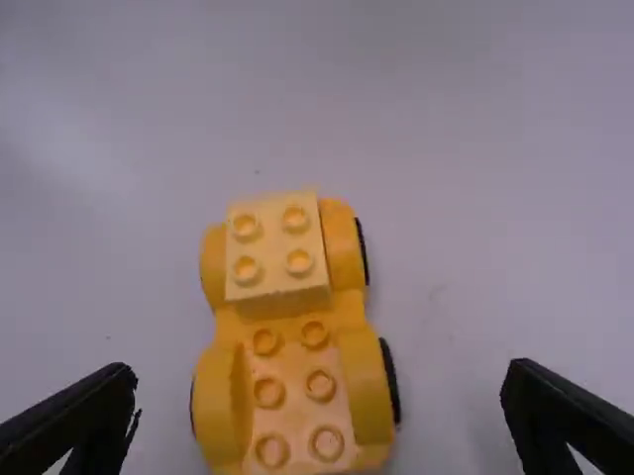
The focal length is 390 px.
[request] What's the planar correction from the current tool axis to the pale yellow block at (277,247), in millimetres? No need to be exact. Leave out the unit. Positive means right and down.
[reply] [-14, -17]
[request] Give the along-axis distance from the fingertip plane to the pale yellow block at (277,247). Answer in millimetres. No need to be exact. Leave out the unit.
[reply] 41
